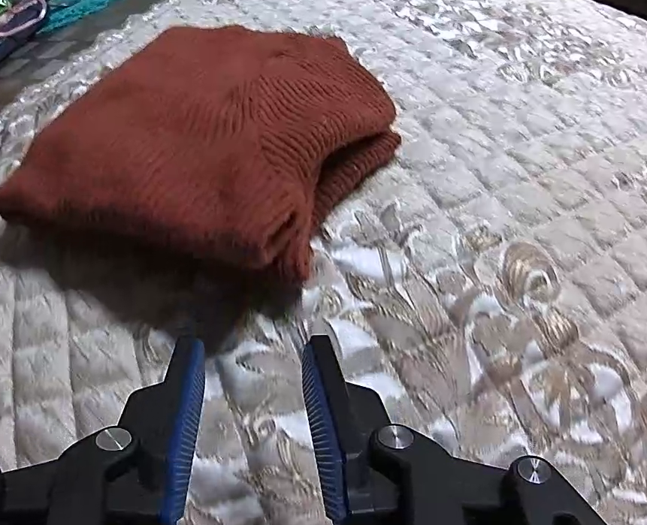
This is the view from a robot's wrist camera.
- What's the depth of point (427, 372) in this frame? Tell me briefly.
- About 168mm.
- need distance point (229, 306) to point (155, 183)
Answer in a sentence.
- They're about 60mm apart.
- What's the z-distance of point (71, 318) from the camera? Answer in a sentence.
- The depth is 187mm.
